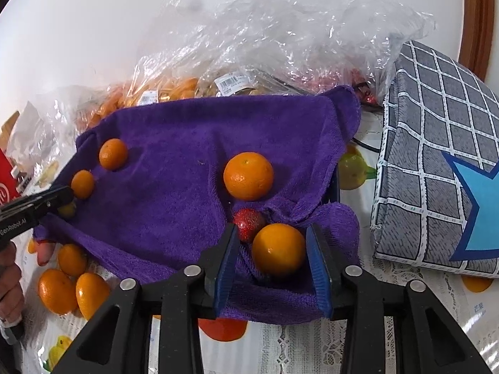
Input: Let's figure out how wide the orange at (247, 174) is. [cm]
Output: About 4.0 centimetres
Input: From where this photo was taken, how far away is the strawberry at (249, 221)? [cm]
Output: About 14.2 centimetres
Input: Guess how far the purple towel is from the lens. [cm]
Output: About 16.9 centimetres
